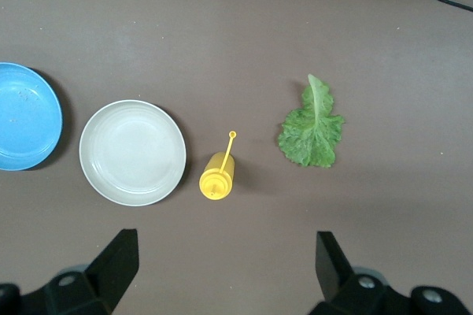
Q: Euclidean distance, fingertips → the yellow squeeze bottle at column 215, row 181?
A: 0.27 m
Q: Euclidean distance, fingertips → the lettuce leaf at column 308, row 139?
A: 0.41 m
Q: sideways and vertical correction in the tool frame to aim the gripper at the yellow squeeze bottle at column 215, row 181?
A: left by 0.04 m, down by 0.05 m
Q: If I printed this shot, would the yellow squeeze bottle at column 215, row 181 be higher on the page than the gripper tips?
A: yes
